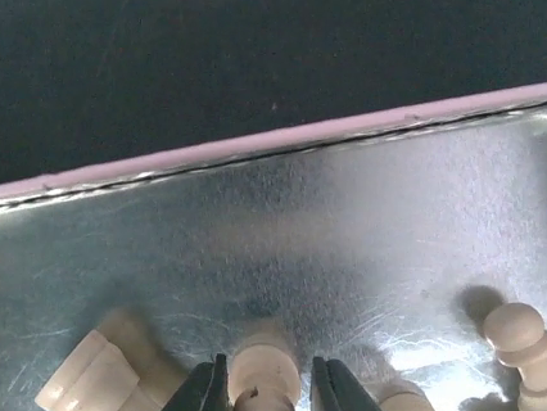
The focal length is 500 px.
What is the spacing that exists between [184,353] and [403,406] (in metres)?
0.051

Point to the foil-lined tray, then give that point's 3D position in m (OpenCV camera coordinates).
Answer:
(299, 138), at (0.006, -0.015, 0.112)

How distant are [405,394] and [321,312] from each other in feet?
0.090

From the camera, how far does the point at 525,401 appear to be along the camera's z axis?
4.22 inches

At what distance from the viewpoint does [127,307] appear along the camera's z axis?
0.114 m

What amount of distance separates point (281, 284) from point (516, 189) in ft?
0.186

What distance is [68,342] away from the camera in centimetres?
11.4

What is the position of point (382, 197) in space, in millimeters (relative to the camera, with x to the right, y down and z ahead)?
(24, -2, 113)

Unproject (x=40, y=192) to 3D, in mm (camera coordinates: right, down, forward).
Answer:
(-53, -3, 111)

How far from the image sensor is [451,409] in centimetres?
11.6

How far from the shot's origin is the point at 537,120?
11.3 cm

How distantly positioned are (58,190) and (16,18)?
40mm

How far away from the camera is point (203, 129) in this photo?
114 millimetres

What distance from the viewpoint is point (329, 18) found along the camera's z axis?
0.113m

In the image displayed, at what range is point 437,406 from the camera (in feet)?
0.382
